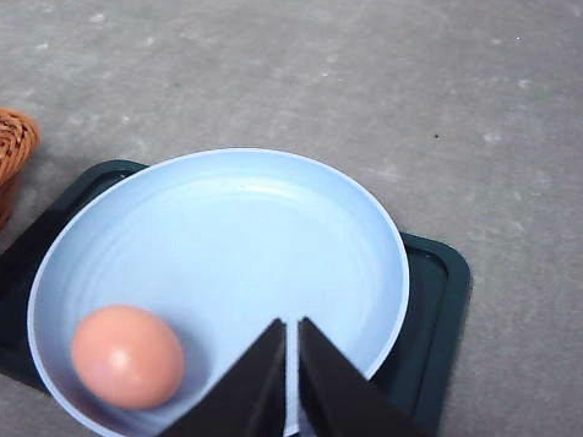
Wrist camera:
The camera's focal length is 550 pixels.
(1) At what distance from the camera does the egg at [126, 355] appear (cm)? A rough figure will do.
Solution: Roughly 25cm.
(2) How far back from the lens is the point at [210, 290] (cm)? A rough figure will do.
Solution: Somewhere near 32cm.
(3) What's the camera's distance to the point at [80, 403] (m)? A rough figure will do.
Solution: 0.26m.
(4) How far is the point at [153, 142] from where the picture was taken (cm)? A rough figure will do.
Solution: That's 43cm.
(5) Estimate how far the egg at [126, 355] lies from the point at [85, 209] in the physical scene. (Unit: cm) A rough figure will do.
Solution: roughly 12cm
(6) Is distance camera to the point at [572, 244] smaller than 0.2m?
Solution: nope
